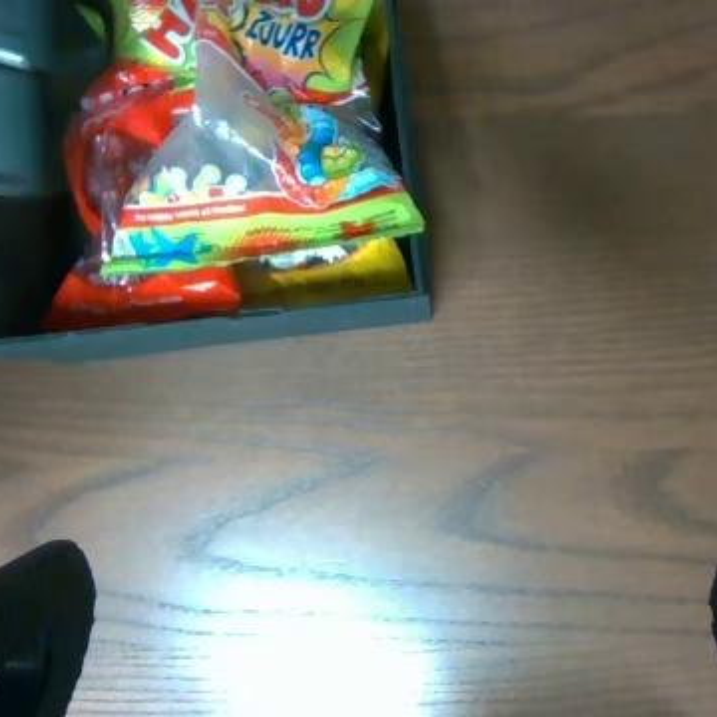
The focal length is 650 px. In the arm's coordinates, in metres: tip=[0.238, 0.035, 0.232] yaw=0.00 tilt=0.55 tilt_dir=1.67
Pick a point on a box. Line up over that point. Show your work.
Box: at (24, 228)
Spot straight below the gripper: (427, 478)
Gap right in the image ~ -0.196 m
Gap up in the image ~ 0.122 m
Image right, in the arm's axes = (cos(yaw), sin(yaw)) = (cos(0.00), sin(0.00)) = (1.000, 0.000)
Image up, in the arm's axes = (-sin(yaw), cos(yaw)) = (0.000, 1.000)
Move = gap right * image right + gap up * image up = -0.196 * (1.000, 0.000) + 0.122 * (0.000, 1.000) = (-0.196, 0.122) m
Goal = tip + move = (0.238, 0.035) + (-0.196, 0.122) = (0.042, 0.157) m
Distance to move = sqrt((-0.196)**2 + 0.122**2) = 0.231 m
Already lined up (within 0.02 m)? 0.231 >= 0.02, so no
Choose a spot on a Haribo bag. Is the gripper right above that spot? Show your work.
Haribo bag: at (267, 180)
Spot straight below the gripper: (427, 478)
Gap right in the image ~ -0.060 m
Gap up in the image ~ 0.122 m
Image right, in the arm's axes = (cos(yaw), sin(yaw)) = (cos(0.00), sin(0.00)) = (1.000, 0.000)
Image up, in the arm's axes = (-sin(yaw), cos(yaw)) = (0.000, 1.000)
Move = gap right * image right + gap up * image up = -0.060 * (1.000, 0.000) + 0.122 * (0.000, 1.000) = (-0.060, 0.122) m
Goal = tip + move = (0.238, 0.035) + (-0.060, 0.122) = (0.178, 0.157) m
Distance to move = sqrt((-0.060)**2 + 0.122**2) = 0.136 m
Lined up (within 0.02 m)? 0.136 >= 0.02, so no
